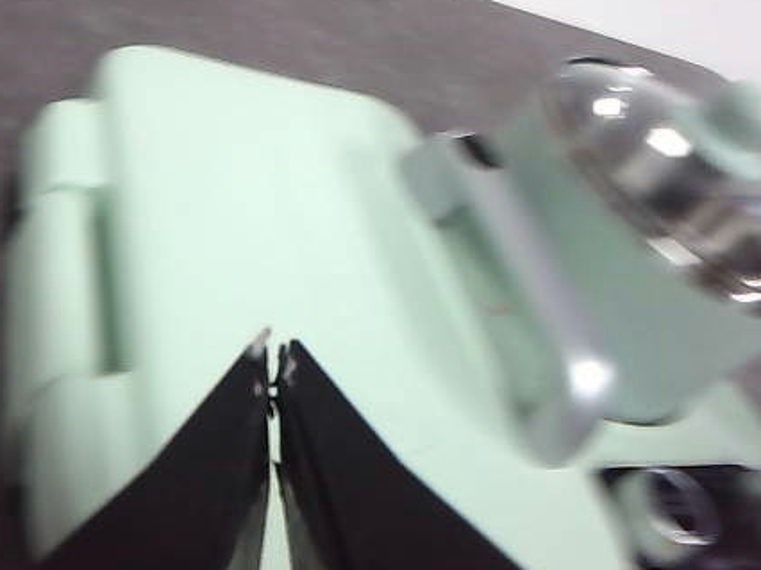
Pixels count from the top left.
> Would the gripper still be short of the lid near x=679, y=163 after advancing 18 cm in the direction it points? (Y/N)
Y
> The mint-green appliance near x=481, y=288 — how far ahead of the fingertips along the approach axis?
17.8 cm
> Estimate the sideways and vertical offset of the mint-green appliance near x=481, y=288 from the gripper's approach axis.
8.0 cm to the right, then 8.3 cm down
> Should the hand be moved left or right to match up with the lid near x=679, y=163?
right
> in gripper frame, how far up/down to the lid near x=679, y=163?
4.8 cm down
